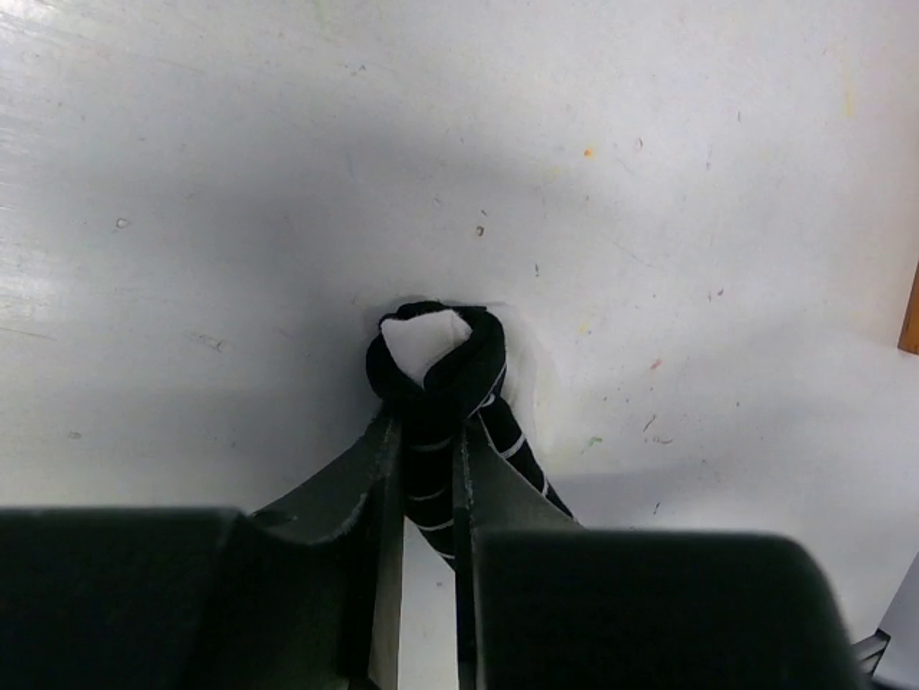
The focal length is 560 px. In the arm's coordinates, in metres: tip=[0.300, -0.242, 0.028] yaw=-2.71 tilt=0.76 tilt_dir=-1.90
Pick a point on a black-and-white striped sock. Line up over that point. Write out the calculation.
Black-and-white striped sock: pixel (432, 371)
Where the gripper would land: (401, 389)
Error right in the picture ≈ -0.007 m, ignoring height (the point only appears right of the landing spot because of the viewpoint)
Error up in the picture ≈ 0.018 m
Picture right, in the arm's axes = (cos(yaw), sin(yaw)) = (cos(-2.71), sin(-2.71)) = (-0.908, -0.418)
Picture up, in the arm's axes = (-sin(yaw), cos(yaw)) = (0.418, -0.908)
Move = error right × picture right + error up × picture up = -0.007 × (-0.908, -0.418) + 0.018 × (0.418, -0.908) = (0.014, -0.013) m
Target = tip + move = (0.300, -0.242) + (0.014, -0.013) = (0.314, -0.255) m
Distance to move = √(0.014² + (-0.013)²) = 0.019 m
Lined up to begin with (within 0.02 m)? 0.019 < 0.02, so yes
